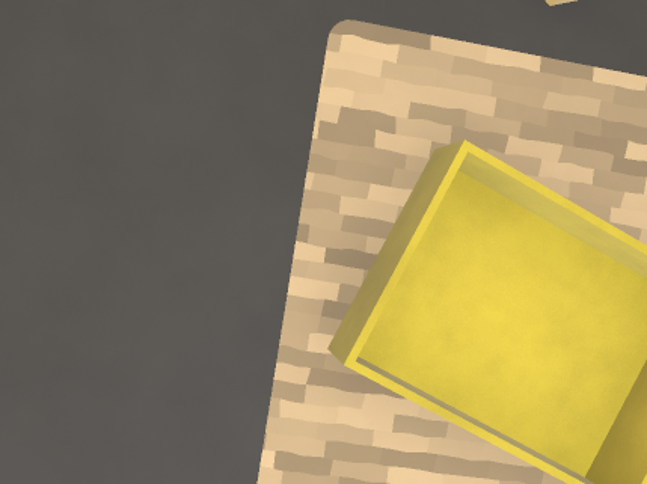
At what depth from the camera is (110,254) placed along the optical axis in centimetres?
38.1

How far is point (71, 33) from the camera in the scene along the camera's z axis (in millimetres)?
375

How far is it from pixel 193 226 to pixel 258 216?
1.37 inches

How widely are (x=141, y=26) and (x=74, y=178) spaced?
8.7 cm

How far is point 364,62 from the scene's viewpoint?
40.0 centimetres

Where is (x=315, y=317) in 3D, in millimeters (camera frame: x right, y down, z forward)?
(-4, 41, 400)

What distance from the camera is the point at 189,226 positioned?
1.272 feet

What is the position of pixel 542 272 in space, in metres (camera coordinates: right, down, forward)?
(0.121, 0.017, 0.416)

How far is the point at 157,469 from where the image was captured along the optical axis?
0.388m

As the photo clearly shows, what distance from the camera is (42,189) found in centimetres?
37.5

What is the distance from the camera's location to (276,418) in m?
0.398

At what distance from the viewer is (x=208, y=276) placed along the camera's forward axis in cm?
39.0

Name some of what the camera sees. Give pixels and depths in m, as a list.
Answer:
- tray [536,326]: 0.417 m
